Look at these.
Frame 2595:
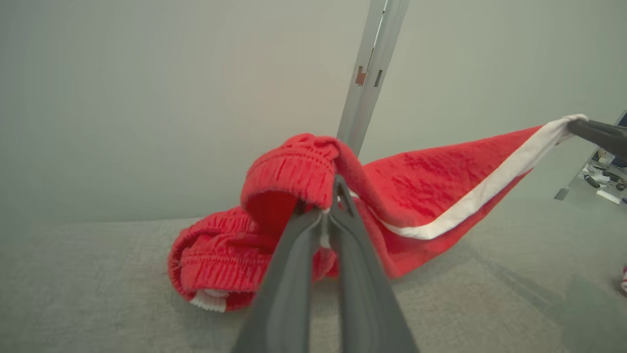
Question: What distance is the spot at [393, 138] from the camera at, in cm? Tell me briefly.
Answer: Depth: 58.5 cm.

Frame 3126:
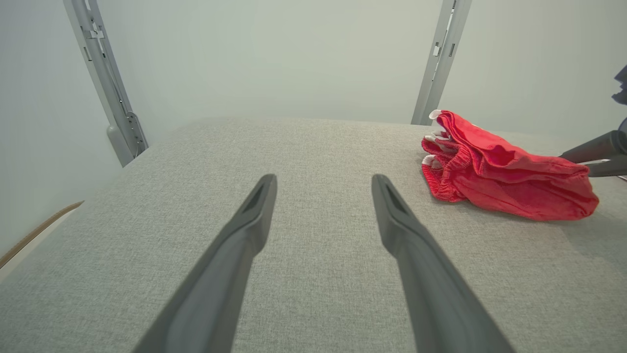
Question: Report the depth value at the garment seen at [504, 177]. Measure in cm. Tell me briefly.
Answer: 24.5 cm, roughly.

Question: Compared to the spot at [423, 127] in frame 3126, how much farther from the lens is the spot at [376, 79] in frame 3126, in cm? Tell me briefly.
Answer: Approximately 24.5 cm.

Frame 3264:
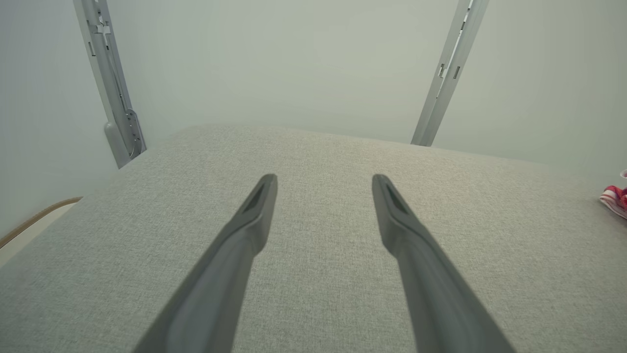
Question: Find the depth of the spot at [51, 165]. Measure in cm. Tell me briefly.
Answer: Estimated at 51.5 cm.

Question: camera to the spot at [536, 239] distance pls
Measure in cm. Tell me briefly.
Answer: Roughly 28.0 cm.

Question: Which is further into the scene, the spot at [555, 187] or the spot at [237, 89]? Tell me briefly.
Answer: It would be the spot at [237, 89].

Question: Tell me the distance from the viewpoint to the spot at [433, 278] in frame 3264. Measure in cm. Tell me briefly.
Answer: Roughly 6.2 cm from the viewpoint.

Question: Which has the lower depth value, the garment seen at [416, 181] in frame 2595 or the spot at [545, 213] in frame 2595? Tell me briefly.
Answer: Going with the garment seen at [416, 181] in frame 2595.

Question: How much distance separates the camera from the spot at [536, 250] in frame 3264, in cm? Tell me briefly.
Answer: Roughly 26.5 cm from the viewpoint.

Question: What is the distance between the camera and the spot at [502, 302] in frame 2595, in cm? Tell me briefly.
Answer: About 21.1 cm from the camera.

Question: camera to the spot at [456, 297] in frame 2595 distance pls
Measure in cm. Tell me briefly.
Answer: Roughly 20.7 cm.

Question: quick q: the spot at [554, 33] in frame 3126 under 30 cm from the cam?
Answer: No

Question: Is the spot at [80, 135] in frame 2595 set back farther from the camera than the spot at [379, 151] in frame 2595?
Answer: No

